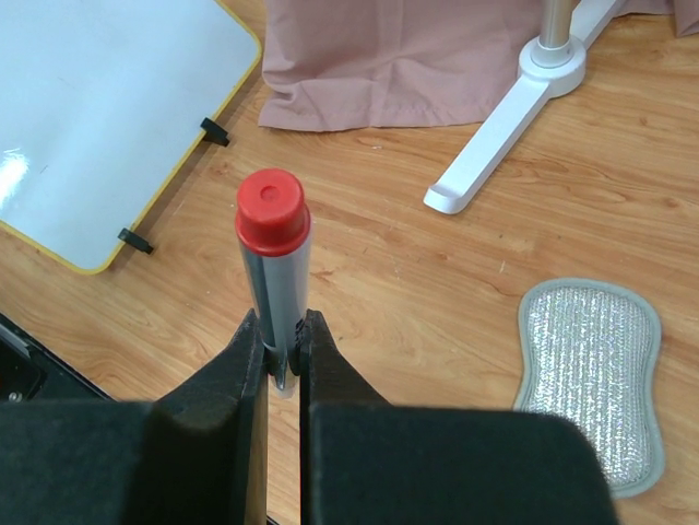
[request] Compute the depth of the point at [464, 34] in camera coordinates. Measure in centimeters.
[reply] 50.4 cm
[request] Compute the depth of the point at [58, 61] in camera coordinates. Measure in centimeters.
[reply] 45.1 cm
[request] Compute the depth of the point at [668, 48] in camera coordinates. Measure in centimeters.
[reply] 45.5 cm
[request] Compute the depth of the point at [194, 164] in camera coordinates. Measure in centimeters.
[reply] 55.5 cm
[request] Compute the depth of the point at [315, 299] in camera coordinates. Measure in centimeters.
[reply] 44.3 cm
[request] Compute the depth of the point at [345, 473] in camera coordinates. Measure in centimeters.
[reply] 3.2 cm
